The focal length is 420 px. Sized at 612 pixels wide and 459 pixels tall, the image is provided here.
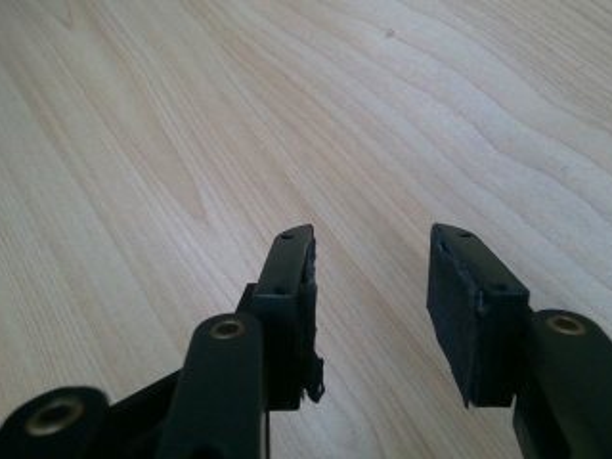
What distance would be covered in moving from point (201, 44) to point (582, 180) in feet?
0.570

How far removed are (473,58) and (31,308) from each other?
215mm

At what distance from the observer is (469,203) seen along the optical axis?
0.150 m

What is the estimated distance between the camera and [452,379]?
5.39 inches

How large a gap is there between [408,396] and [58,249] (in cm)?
16.2

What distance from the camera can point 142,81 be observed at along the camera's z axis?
0.668 feet

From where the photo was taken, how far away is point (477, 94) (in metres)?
0.159

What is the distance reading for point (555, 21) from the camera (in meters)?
0.158

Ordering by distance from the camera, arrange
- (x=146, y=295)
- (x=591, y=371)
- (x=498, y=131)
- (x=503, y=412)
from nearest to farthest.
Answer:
(x=591, y=371) < (x=503, y=412) < (x=498, y=131) < (x=146, y=295)

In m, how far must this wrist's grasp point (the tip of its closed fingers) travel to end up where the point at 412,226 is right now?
0.049

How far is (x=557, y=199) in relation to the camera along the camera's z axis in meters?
0.142

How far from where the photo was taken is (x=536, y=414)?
62 millimetres

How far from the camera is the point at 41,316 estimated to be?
0.186 metres

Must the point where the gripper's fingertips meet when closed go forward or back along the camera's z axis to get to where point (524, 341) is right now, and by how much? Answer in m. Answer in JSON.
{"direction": "back", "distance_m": 0.043}

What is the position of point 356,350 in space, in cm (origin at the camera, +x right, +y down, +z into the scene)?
(1.8, 4.3, 14.7)

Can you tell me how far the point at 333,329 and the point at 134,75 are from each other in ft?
0.507

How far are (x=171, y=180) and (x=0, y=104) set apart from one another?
115 millimetres

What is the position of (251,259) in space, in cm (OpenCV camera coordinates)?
(-2.1, 1.2, 16.6)

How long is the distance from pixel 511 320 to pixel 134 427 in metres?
0.063

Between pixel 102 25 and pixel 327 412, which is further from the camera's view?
pixel 102 25

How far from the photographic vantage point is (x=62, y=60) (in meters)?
0.221

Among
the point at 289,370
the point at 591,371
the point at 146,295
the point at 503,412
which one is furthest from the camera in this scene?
the point at 146,295

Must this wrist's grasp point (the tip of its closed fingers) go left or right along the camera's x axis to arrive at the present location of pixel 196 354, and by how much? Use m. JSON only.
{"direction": "left", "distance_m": 0.034}

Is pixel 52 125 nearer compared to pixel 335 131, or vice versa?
pixel 335 131

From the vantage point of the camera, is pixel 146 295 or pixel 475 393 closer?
pixel 475 393

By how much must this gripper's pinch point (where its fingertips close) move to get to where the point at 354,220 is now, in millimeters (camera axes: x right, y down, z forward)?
(2, -12, 48)

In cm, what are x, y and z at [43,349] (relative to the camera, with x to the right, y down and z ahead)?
(-11.0, 5.0, 18.2)
